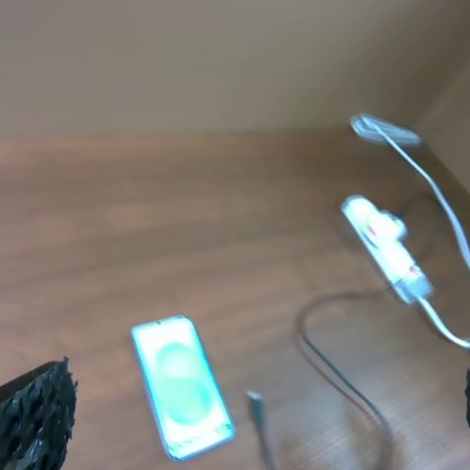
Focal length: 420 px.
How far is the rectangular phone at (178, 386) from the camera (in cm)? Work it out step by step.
Physical span ≈ 7.2 cm
Edge pixels: (149, 396), (214, 374)
Span in pixels = √((214 − 149)² + (396 − 374)²) = 69 px
Depth = focal length × physical span / span in pixels = 420 × 7.2 / 69 = 43.8 cm
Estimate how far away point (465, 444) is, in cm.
56.8
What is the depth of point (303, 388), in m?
0.52
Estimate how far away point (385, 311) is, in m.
0.66
